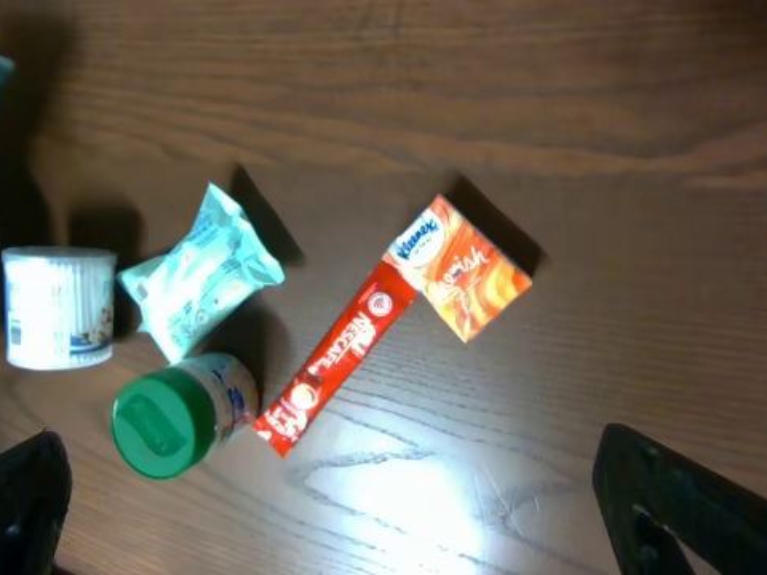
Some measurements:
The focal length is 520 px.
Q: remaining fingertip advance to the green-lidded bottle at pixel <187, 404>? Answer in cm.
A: 18.1
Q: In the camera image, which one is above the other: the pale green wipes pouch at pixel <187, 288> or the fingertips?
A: the pale green wipes pouch at pixel <187, 288>
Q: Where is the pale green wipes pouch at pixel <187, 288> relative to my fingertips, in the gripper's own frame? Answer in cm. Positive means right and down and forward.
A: [-9.7, 8.3, 26.0]
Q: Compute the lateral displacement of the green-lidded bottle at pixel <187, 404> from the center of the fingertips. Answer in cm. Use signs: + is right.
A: -8.2
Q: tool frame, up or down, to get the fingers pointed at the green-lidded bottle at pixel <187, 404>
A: down
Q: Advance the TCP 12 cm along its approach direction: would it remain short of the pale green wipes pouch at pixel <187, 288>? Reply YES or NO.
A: YES
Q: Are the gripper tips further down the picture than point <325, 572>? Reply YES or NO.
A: NO
